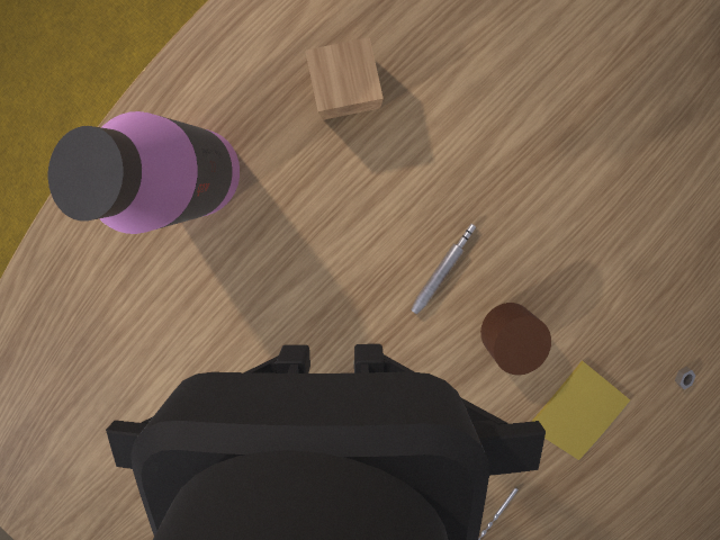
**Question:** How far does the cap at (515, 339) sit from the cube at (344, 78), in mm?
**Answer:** 150mm or so.

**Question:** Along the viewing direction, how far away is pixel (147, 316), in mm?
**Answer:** Estimated at 244mm.

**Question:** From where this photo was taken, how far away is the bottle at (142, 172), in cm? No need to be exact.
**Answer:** Around 14cm.

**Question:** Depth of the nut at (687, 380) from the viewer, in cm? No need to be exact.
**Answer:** 25cm from the camera.

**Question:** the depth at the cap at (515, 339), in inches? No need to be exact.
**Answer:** I'd estimate 9in.

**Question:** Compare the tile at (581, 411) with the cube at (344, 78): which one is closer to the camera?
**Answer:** Should be the cube.

